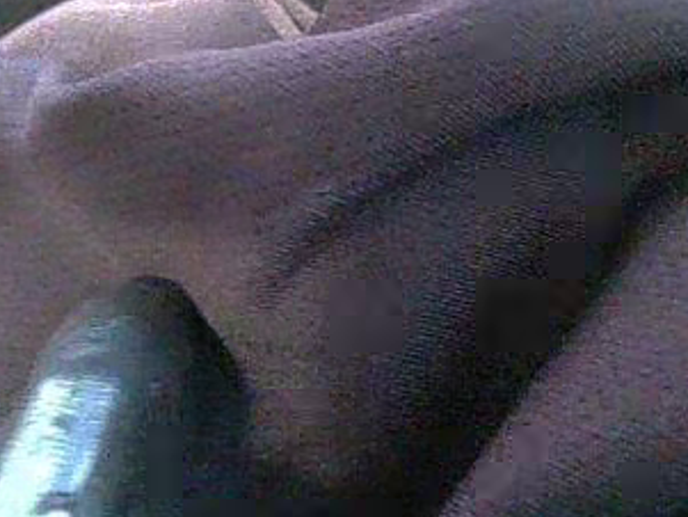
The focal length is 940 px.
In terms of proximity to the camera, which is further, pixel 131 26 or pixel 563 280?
pixel 131 26

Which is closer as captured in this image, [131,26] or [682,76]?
[682,76]

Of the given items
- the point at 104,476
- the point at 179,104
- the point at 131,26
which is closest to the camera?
the point at 104,476

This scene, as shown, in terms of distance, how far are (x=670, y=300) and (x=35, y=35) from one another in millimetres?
97

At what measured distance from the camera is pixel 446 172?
0.08 meters

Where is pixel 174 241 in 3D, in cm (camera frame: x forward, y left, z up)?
(9.0, 1.6, 0.2)

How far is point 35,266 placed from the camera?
0.10 m

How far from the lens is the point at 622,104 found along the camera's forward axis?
8.0 centimetres

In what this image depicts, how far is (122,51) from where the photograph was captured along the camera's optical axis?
0.12 metres

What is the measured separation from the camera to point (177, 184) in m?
0.09

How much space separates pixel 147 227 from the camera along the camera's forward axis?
0.09 m

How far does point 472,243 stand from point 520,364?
0.01 m

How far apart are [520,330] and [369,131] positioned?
2.2cm

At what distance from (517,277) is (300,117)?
23 millimetres

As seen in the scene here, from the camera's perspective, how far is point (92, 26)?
12.9 cm

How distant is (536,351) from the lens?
0.279ft

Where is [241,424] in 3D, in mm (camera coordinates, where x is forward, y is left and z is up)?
(88, 10, -16)

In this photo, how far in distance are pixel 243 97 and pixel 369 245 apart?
0.02 meters

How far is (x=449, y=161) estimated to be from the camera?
7.9 cm

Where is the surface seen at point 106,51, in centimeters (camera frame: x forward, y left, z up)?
(12.3, 3.2, 2.8)

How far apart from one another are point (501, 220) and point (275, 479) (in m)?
0.03

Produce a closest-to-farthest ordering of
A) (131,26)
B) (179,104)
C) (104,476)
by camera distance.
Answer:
(104,476) < (179,104) < (131,26)

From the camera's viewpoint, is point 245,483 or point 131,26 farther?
point 131,26
